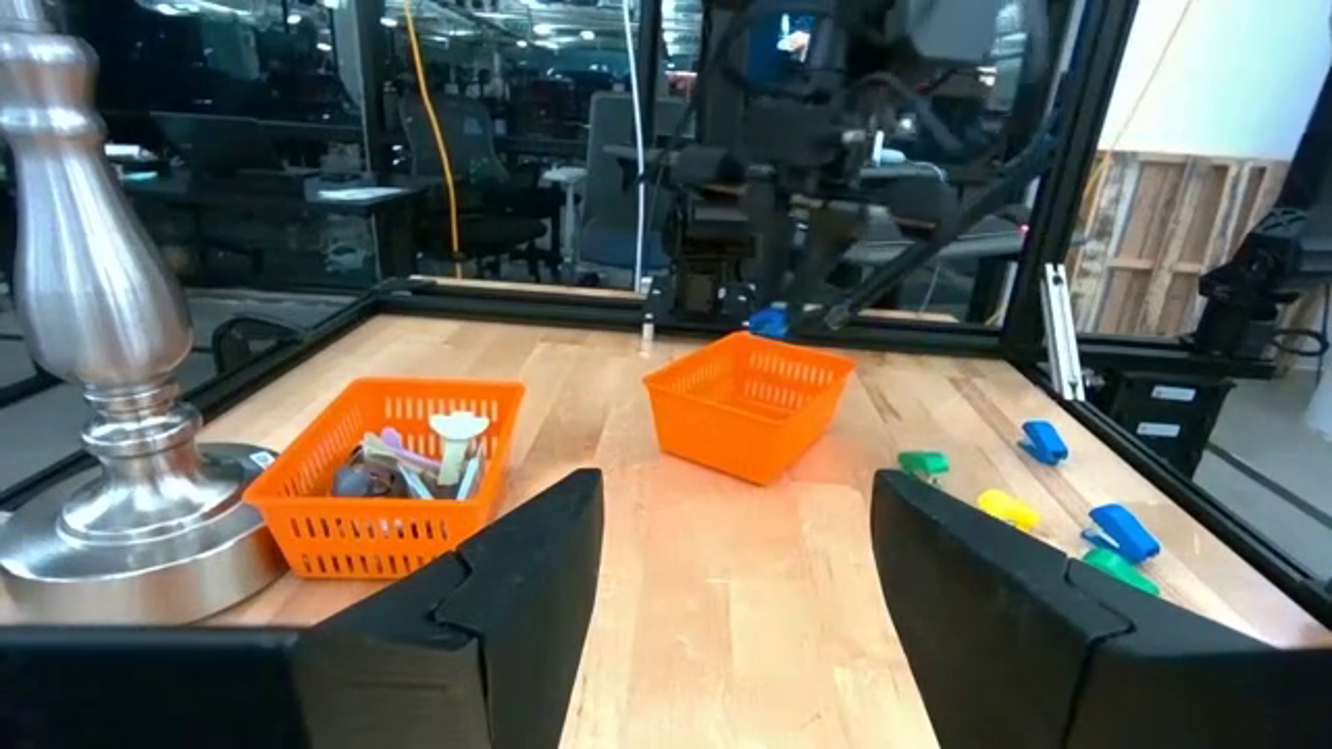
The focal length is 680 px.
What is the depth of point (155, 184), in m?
2.123
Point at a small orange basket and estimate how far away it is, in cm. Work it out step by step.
Position in the image: (348, 537)
Edge pixels: (257, 478), (502, 478)
Apparent size = 502 - 257 = 245 px
Physical size ≈ 11.9 cm
Distance from the camera = focal length * physical size / apparent size = 680 * 11.9 / 245 = 33.0 cm
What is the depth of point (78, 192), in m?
0.283
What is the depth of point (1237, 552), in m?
0.445
